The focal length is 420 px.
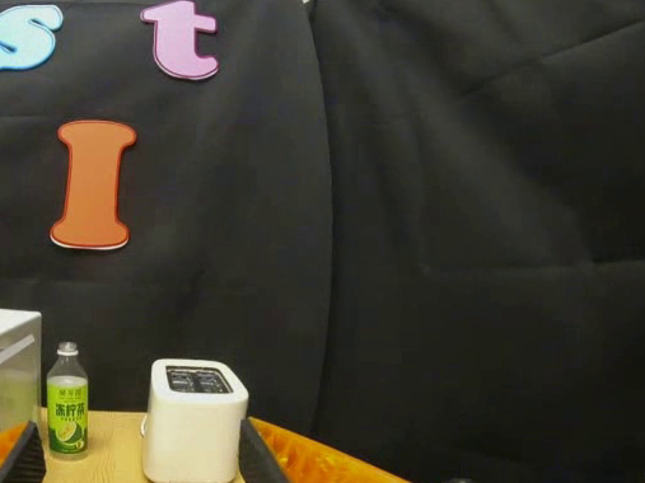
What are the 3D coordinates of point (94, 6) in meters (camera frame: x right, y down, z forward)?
(-0.460, -0.654, 0.705)

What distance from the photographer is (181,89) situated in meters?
0.789

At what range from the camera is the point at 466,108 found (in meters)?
0.720

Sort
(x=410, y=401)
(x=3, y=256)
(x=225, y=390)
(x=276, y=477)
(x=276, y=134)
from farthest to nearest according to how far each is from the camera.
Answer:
(x=276, y=134) → (x=410, y=401) → (x=3, y=256) → (x=225, y=390) → (x=276, y=477)

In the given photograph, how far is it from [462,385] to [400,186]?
0.451 m

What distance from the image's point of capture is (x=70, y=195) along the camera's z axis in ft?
2.178

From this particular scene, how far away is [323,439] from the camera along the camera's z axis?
2.828ft

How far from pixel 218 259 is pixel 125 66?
1.711 feet

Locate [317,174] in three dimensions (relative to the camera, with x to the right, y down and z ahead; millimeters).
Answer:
(-6, -168, 917)

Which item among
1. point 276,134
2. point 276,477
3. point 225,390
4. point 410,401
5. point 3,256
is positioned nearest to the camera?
point 276,477

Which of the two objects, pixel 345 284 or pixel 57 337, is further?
pixel 345 284

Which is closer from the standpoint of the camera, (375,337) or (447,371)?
(447,371)

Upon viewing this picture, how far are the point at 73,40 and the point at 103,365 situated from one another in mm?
823

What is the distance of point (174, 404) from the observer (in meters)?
0.433

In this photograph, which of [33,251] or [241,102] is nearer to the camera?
[33,251]

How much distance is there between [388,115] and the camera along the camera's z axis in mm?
858

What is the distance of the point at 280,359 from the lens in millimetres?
851

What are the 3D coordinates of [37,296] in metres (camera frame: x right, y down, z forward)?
(-0.530, 0.125, 0.623)

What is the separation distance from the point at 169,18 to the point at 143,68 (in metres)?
0.186

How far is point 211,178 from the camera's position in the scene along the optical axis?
0.806 meters

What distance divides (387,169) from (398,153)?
0.048 m

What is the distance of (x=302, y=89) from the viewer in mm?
927

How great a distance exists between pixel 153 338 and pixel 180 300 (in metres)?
0.104
